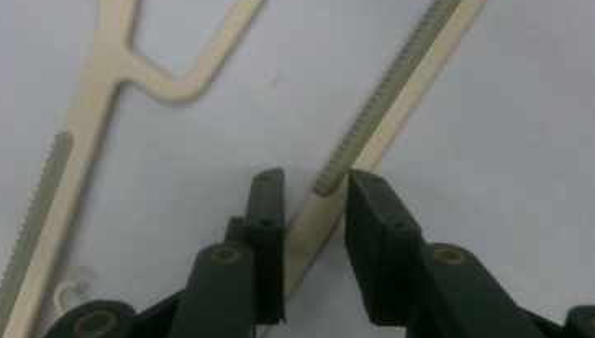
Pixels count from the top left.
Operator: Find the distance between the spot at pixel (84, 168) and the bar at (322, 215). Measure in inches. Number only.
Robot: 3.0
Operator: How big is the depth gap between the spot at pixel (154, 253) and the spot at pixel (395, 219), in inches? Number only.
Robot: 1.6
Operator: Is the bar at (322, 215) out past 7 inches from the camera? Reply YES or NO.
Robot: NO.
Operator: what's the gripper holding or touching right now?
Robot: it has its fingers around a long, flat tan strip and looks to be gripping it or about to.
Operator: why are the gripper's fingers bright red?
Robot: they aren't red, the gripper's fingers are black.
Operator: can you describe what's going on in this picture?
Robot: a black two-fingered gripper is reaching in over a plain pale surface, with its fingers on either side of a long tan strip that has a grey-green toothed section. another tan piece with a forked end and a similar toothed section lies to the left. there's also a small cream curl near the bottom left.
